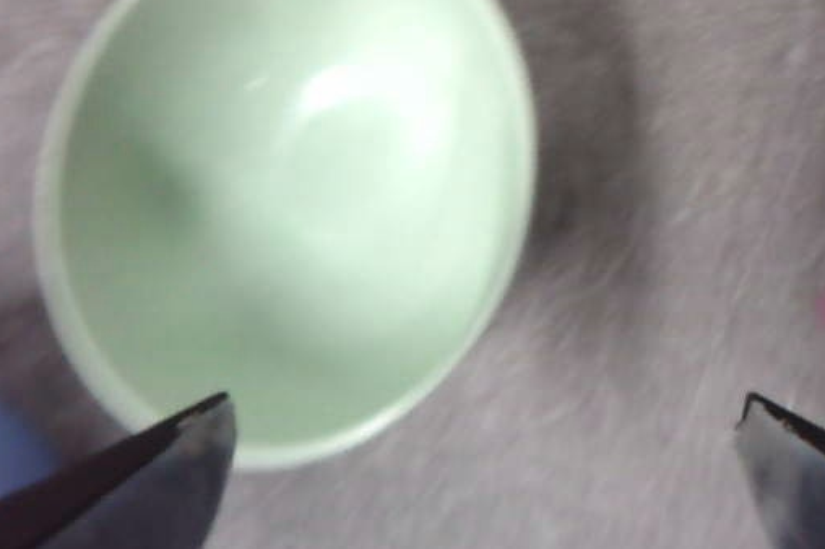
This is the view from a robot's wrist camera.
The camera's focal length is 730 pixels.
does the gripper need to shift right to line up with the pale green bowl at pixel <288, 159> Nope
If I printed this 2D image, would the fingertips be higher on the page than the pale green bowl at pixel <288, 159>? Nope
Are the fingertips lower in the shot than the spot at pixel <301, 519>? Nope
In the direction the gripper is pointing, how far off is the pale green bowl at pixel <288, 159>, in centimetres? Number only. 12.4
